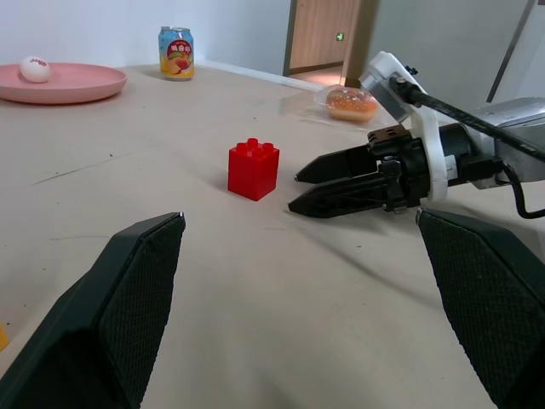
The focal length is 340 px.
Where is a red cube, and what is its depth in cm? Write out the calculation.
Position in the image: (252, 169)
Edges: (252, 199), (254, 138)
Span in pixels = sqrt((254 - 252)^2 + (199 - 138)^2) = 61 px
Actual span ≈ 5.1 cm
Depth = focal length * actual span / span in pixels = 340 * 5.1 / 61 = 28.4 cm
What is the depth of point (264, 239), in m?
0.233
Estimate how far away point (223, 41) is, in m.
0.911
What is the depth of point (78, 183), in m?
0.275
